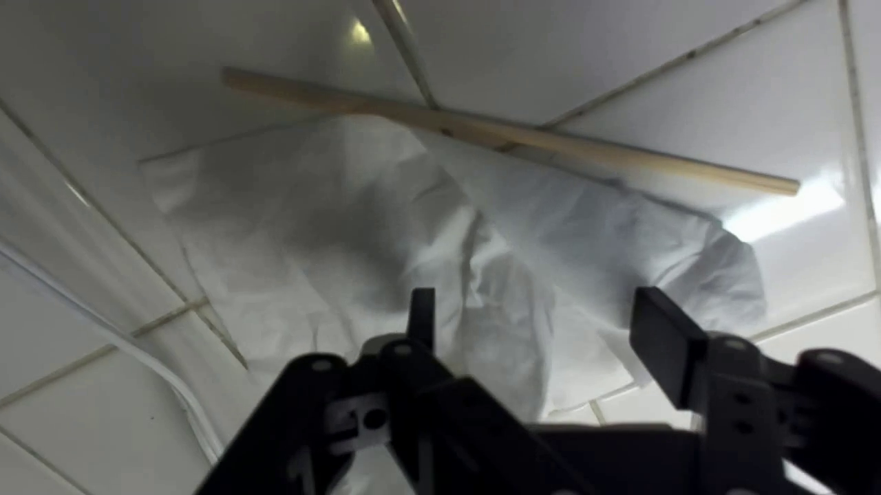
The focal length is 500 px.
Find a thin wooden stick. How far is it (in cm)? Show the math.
Position in the image: (472, 129)
Endpoints: (222, 79), (796, 193)
Span in pixels = √((796 - 222)² + (193 - 79)²) = 585 px
Real span ≈ 18.2 cm
Distance from the camera = focal length × real span / span in pixels = 500 × 18.2 / 585 = 15.6 cm
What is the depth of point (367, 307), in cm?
18.5
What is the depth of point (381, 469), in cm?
22.6
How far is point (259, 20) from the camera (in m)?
0.139
